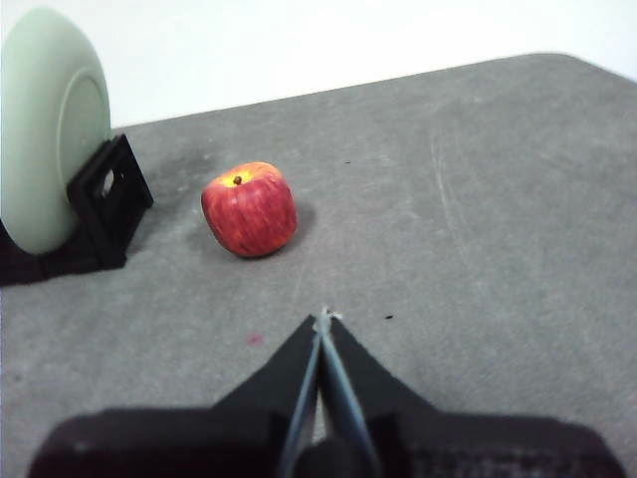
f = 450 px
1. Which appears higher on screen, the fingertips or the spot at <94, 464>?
the fingertips
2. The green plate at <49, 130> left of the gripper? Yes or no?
yes
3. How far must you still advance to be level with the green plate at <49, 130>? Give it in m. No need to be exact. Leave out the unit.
0.21
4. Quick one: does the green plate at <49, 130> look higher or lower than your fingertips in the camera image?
higher
